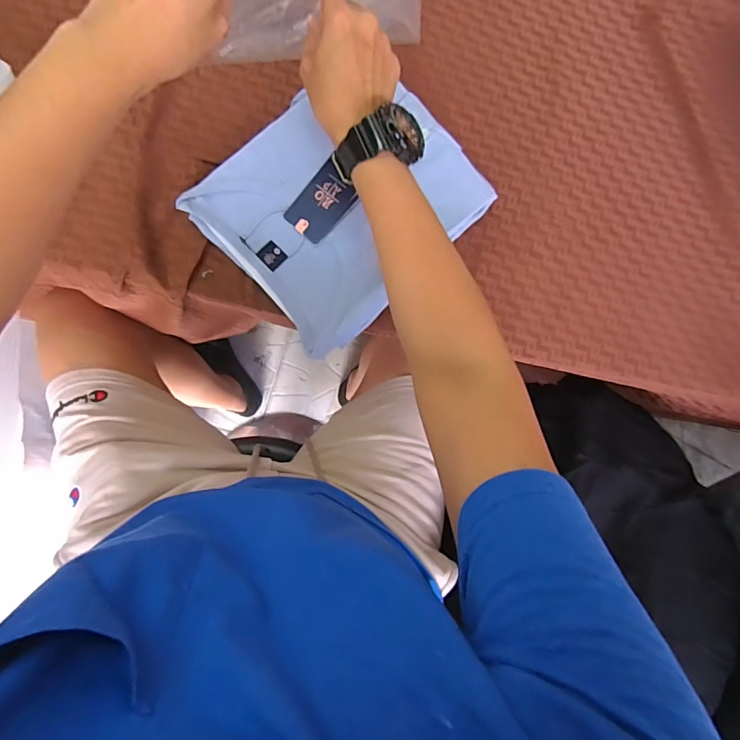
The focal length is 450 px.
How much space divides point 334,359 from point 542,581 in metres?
0.923

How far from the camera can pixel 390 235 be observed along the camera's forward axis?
0.363 meters

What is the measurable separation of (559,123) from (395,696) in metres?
0.602

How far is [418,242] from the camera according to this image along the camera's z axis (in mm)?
354

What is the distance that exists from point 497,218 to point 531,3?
27.3 cm

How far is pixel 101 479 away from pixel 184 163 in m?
0.359

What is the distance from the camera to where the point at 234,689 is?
23.8cm

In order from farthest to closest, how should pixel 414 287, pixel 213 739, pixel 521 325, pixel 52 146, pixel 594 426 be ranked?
pixel 594 426, pixel 521 325, pixel 414 287, pixel 52 146, pixel 213 739

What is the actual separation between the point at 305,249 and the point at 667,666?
426mm

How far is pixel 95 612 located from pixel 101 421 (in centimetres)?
36.3

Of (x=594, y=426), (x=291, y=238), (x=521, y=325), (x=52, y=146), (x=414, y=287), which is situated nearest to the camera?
(x=52, y=146)

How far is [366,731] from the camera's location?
0.668 feet

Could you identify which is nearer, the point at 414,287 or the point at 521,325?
the point at 414,287

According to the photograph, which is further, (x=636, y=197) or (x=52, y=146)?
(x=636, y=197)

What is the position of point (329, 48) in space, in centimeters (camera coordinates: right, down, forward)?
(-3.2, -25.3, 35.8)

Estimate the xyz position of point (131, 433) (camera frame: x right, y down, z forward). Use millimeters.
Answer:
(-280, 75, 533)

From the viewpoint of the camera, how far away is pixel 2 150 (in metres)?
0.247

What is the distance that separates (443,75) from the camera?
1.732 feet

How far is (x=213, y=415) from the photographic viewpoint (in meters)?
1.101

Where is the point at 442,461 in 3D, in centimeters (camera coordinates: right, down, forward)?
(5.2, 6.6, 32.4)

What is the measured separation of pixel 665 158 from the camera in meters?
0.566

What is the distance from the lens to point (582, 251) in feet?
1.776

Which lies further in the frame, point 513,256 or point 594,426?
point 594,426
